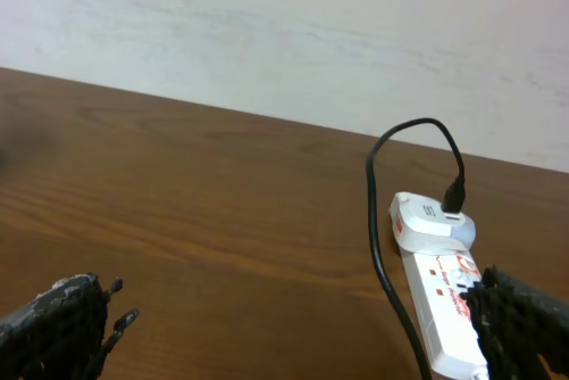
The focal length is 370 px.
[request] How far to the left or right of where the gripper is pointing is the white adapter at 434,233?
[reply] Roughly 14.1 cm right.
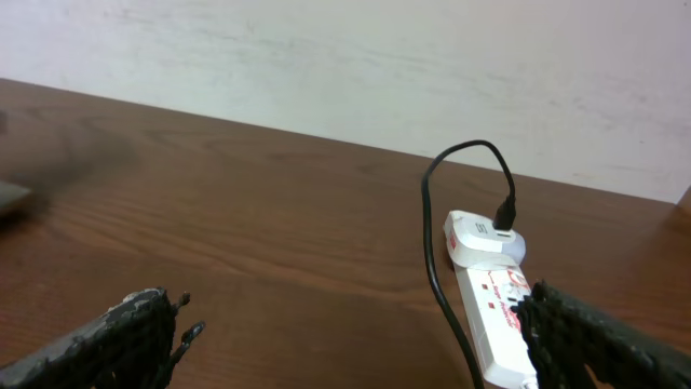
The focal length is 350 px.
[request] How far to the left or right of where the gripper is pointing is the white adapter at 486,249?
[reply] Roughly 14.1 cm right.
